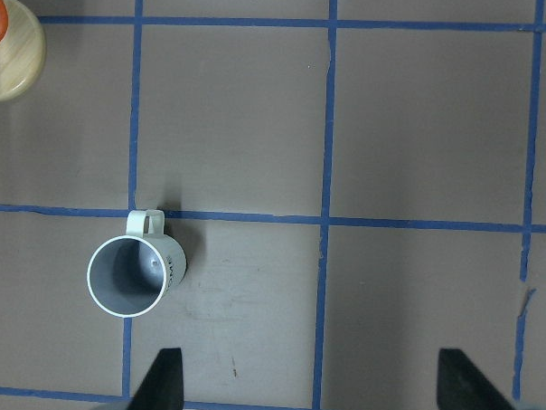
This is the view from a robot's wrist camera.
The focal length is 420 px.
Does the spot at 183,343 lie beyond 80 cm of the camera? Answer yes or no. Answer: No.
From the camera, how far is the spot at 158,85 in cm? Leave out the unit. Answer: 52.0
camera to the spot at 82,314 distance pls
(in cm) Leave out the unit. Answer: 53.5
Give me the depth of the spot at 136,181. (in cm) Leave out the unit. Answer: 52.6
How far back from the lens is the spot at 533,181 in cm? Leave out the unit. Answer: 49.7
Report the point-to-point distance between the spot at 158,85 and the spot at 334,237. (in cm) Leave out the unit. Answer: 28.8
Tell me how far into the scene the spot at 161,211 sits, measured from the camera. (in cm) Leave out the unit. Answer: 51.2
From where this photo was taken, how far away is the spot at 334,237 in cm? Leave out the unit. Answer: 51.2
